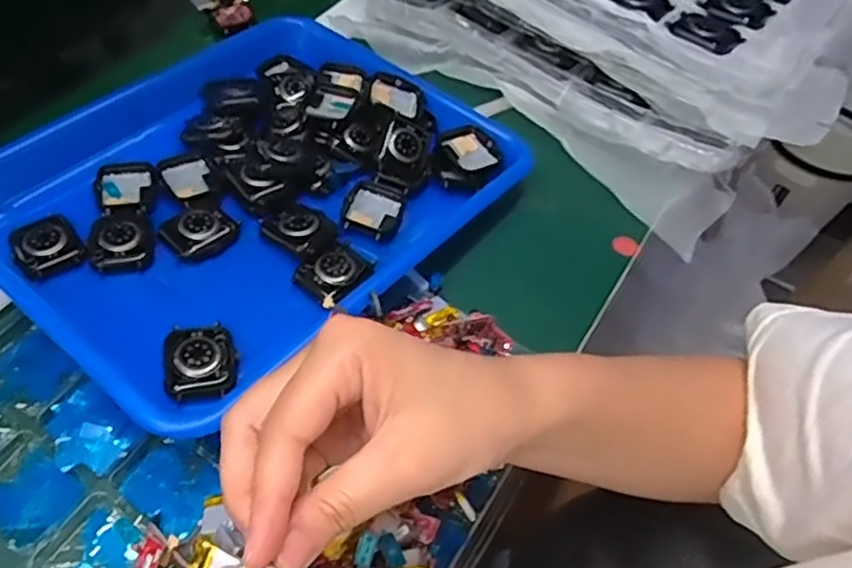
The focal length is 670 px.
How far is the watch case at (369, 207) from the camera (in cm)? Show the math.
Edges: (345, 199), (401, 222)
True size ≈ 3.9 cm
Size in the image = √((401 - 345)² + (222 - 199)²) = 61 px
Distance from the camera = focal length · true size / size in the image = 670 · 3.9 / 61 = 42.8 cm
